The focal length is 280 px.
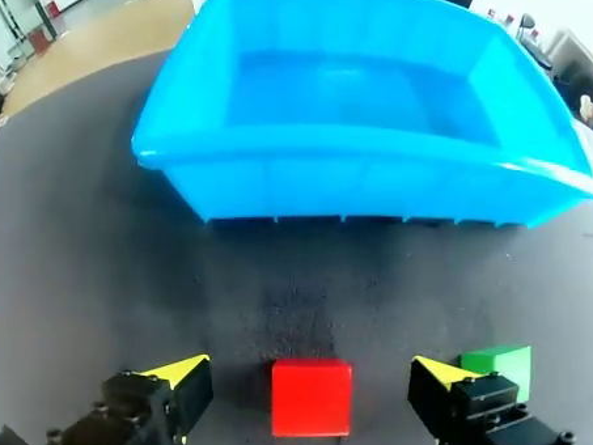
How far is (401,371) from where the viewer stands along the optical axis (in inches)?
4.44

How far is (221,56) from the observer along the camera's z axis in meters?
0.146

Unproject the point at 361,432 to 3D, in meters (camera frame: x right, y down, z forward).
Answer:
(0.031, 0.099, 0.100)

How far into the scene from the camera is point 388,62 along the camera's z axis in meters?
0.193

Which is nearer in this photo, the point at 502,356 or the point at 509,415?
the point at 509,415

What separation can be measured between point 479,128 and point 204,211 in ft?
0.664

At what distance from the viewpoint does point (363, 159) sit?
82mm

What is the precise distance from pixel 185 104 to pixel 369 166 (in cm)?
7.9

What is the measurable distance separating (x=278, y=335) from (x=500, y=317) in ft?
0.421

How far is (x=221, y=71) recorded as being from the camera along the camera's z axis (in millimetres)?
149

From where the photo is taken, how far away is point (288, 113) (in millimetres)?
166

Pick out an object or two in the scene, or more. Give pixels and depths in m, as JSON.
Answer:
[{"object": "green cube", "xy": [503, 367], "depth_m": 0.086}, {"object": "blue plastic box", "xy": [363, 111], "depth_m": 0.169}, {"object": "red cube", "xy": [310, 398], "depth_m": 0.086}]

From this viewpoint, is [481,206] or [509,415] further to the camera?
[481,206]

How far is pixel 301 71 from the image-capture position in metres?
0.180

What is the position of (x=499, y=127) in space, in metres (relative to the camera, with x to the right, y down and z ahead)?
(0.158, -0.083, 0.167)

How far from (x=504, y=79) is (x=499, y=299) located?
0.559 feet

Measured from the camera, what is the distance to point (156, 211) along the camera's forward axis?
5.75 inches

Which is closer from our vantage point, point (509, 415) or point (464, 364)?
point (509, 415)
